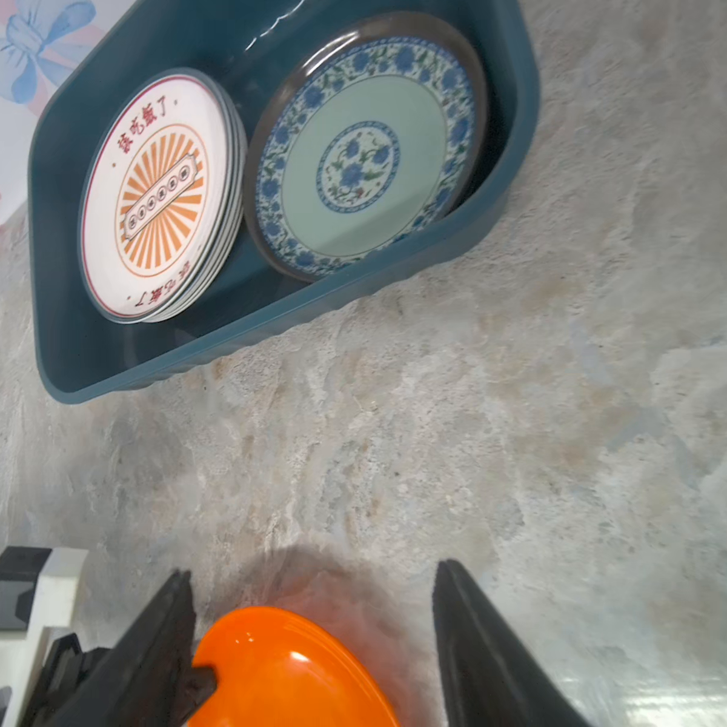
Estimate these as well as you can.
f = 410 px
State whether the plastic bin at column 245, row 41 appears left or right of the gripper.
left

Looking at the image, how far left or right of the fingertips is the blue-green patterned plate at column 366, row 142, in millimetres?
34 mm right

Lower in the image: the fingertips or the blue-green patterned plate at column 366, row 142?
the fingertips

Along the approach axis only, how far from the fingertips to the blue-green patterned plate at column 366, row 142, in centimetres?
21.6 cm

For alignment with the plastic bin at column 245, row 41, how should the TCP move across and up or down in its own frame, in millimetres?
50 mm left, 155 mm up

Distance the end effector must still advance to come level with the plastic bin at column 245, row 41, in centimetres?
32.1 cm

